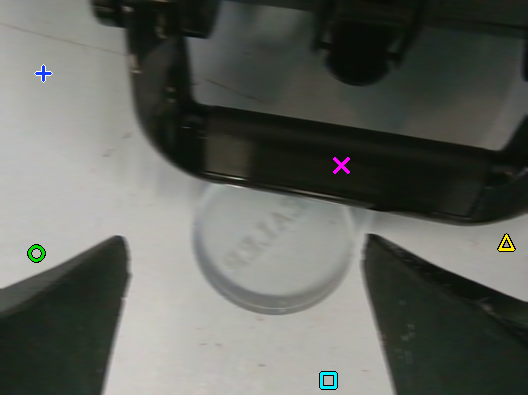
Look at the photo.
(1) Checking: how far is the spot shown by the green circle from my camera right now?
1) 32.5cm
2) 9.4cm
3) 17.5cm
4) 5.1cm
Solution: 3
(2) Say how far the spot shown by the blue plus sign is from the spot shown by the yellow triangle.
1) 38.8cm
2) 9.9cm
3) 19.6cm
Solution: 3
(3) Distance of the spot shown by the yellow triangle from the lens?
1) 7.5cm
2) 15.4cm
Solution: 2
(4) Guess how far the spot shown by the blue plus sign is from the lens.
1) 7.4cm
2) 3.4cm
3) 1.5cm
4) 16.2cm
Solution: 4
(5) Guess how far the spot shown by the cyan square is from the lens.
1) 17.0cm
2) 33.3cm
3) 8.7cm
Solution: 1
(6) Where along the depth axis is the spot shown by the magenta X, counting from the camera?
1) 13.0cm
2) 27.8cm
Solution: 1
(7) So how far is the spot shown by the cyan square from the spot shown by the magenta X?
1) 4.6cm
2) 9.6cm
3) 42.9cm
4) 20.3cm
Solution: 2
